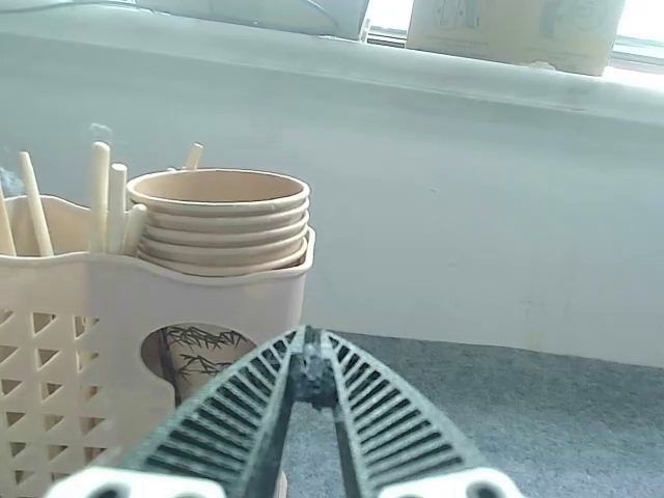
Query: Roughly how far is the spot at [551, 170] from the spot at [324, 229] in the actual scene? Give it in centimeters.
Result: 21.8 centimetres
Query: I want to know how far the spot at [425, 278] is from the camera. Give it in centimeters.
Result: 46.9 centimetres
Query: Need depth of the spot at [629, 409] from the camera. Give it in centimeters.
Result: 40.6 centimetres
